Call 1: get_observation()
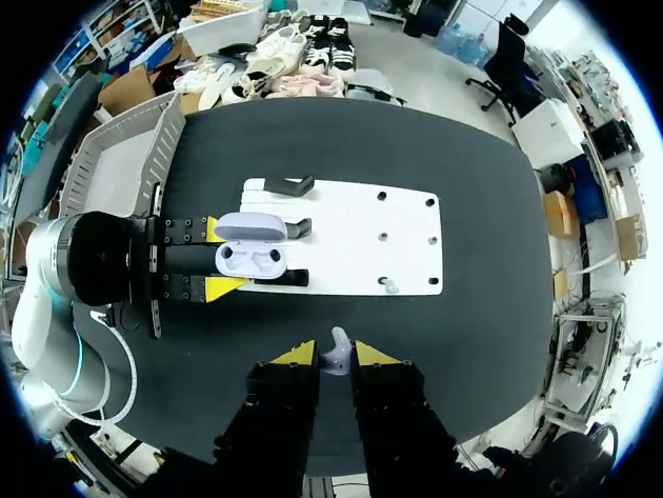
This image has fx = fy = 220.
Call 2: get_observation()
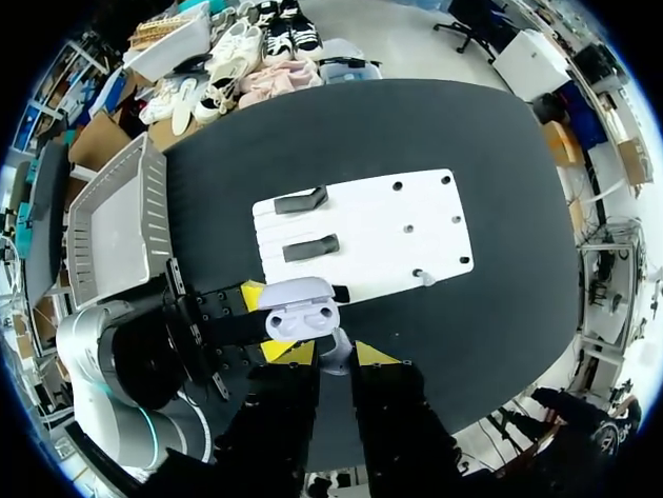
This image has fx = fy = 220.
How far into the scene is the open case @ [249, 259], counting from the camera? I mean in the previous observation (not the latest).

Its depth is about 139 mm.

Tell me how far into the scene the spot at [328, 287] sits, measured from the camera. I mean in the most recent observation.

About 130 mm.

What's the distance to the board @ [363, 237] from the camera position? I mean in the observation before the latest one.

The depth is 302 mm.

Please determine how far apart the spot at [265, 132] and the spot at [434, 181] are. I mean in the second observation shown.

Around 268 mm.

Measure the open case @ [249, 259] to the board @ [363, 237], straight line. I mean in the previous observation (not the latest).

They're about 192 mm apart.

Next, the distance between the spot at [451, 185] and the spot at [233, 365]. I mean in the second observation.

Approximately 354 mm.

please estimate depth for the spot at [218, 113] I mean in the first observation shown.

It's about 330 mm away.

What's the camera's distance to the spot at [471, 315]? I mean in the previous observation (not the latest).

Somewhere near 310 mm.

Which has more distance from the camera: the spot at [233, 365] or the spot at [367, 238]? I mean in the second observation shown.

The spot at [367, 238] is further away.

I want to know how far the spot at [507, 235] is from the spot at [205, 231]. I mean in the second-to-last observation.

My estimate is 486 mm.

